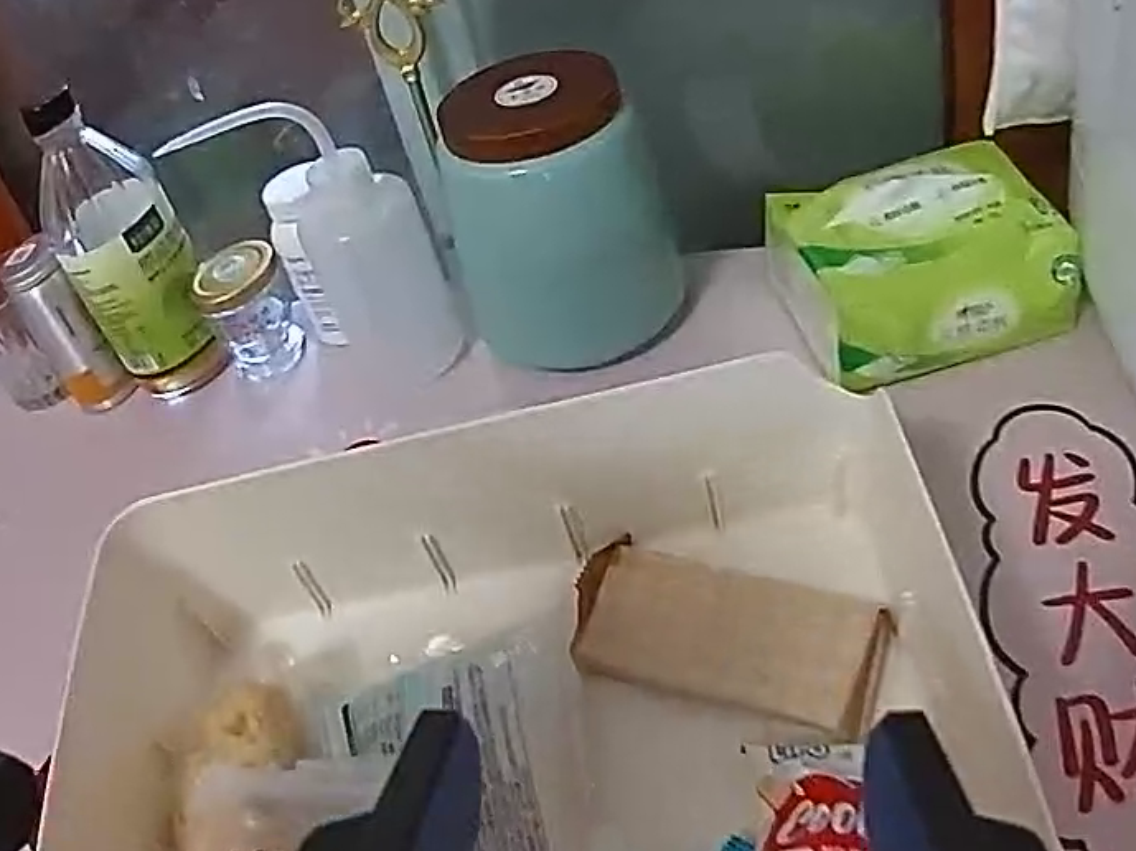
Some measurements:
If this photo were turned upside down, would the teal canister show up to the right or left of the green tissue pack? right
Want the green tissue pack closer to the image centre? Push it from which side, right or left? right
